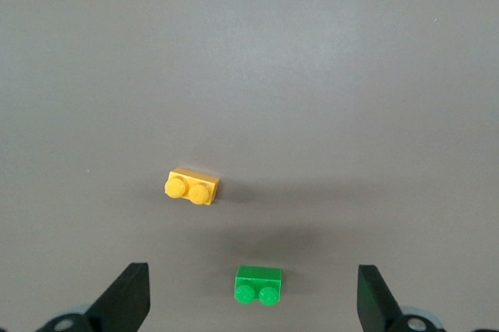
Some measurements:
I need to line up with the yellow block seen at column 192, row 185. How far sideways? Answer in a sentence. The arm's lateral step to align the jaws with the yellow block seen at column 192, row 185 is 102 mm to the left.
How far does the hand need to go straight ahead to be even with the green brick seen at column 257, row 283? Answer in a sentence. Looking down the gripper's axis, the fingertips are behind the green brick seen at column 257, row 283 by 303 mm.
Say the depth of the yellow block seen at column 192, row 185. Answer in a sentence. The yellow block seen at column 192, row 185 appears at a camera distance of 468 mm.
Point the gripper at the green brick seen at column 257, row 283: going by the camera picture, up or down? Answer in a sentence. For the jaws to point directly at the green brick seen at column 257, row 283, the camera frame direction is down.
